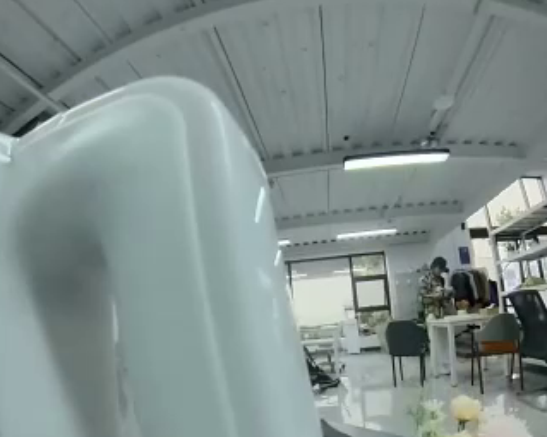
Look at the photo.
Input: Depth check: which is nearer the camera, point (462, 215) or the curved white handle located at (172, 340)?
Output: the curved white handle located at (172, 340)
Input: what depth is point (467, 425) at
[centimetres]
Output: 18.7 cm
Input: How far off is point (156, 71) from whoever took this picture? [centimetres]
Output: 205.6 cm
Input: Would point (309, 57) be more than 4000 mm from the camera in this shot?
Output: no
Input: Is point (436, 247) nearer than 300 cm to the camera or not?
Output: no
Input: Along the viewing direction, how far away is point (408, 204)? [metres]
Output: 4.571 m
